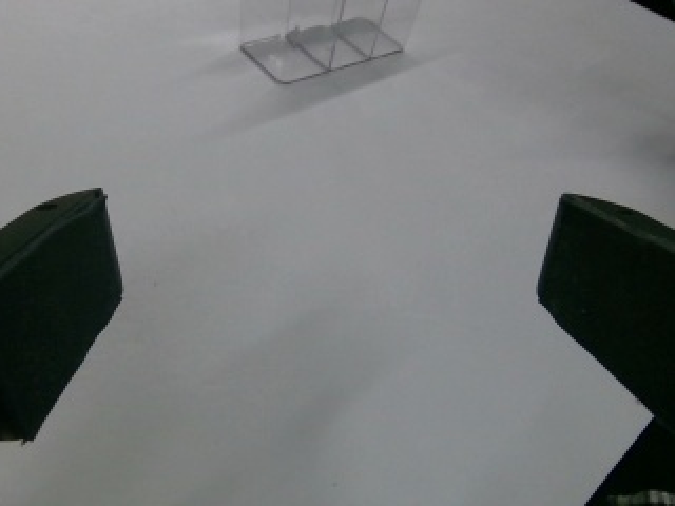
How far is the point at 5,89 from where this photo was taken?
0.851 ft

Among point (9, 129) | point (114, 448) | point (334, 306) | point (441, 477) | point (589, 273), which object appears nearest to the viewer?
point (589, 273)

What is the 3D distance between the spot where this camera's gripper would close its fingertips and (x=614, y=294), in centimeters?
5.8

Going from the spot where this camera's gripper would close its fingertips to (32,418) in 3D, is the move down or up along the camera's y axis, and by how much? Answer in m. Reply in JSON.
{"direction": "down", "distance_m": 0.029}

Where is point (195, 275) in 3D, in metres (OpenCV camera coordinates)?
(-0.067, 0.010, 0.210)

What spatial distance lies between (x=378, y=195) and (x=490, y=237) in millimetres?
68

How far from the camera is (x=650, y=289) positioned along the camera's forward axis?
0.075 m

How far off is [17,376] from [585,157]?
1.189ft

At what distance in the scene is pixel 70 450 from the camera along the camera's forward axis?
15.5 centimetres

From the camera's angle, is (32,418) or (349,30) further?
(349,30)

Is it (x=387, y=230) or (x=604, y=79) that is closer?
(x=387, y=230)

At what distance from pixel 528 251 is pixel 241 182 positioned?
0.166 m

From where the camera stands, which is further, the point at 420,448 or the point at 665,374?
the point at 420,448

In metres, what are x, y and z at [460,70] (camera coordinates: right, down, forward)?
(0.099, -0.148, 0.378)

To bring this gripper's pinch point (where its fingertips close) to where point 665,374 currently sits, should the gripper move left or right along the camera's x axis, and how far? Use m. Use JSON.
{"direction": "right", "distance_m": 0.053}

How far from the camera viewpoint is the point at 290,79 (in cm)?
31.8

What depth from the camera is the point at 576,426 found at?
20.5cm

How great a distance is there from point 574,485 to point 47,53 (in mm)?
379

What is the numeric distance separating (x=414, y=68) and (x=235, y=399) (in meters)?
0.295

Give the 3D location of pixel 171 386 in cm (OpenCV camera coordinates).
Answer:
(-6.6, 5.3, 17.6)

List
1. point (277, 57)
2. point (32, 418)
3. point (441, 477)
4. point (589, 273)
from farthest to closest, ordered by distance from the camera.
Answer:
point (277, 57) > point (441, 477) > point (589, 273) > point (32, 418)

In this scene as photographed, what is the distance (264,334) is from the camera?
199 millimetres

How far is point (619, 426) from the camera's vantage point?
0.687ft

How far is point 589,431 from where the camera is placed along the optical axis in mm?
205

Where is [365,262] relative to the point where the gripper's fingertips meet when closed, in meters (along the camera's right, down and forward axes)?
(0.017, 0.009, 0.129)

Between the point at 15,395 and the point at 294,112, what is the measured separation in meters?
0.267

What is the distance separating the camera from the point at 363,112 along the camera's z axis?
31.7cm
